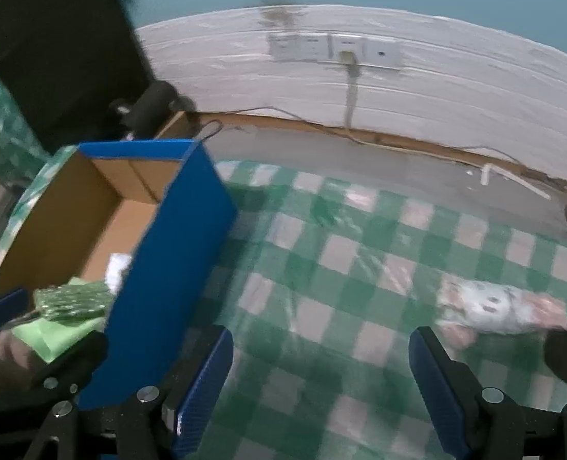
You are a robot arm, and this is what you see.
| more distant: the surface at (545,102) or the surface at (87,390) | surface at (545,102) |
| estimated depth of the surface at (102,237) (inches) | 15 |
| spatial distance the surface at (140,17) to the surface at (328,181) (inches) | 37 |
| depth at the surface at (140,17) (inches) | 30 |
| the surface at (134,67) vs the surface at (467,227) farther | surface at (134,67) |
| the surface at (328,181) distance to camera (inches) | 13 |
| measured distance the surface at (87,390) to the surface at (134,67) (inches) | 41 |
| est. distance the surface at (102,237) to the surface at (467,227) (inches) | 18 |
